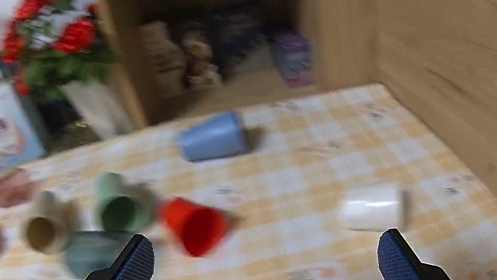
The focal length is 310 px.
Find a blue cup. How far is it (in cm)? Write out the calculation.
Pixel: (218, 136)
Edge pixels: (207, 119), (217, 158)
Span in pixels = √((217 - 207)² + (158 - 119)²) = 40 px
True span ≈ 6.6 cm
Depth = focal length × true span / span in pixels = 310 × 6.6 / 40 = 51.1 cm
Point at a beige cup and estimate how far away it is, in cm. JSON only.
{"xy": [45, 232], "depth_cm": 41.1}
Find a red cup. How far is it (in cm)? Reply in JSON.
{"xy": [199, 226], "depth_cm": 38.2}
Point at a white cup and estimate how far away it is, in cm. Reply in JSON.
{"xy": [373, 207], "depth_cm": 32.6}
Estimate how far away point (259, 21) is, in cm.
83.8
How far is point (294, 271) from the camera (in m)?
0.331
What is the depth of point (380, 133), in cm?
51.7
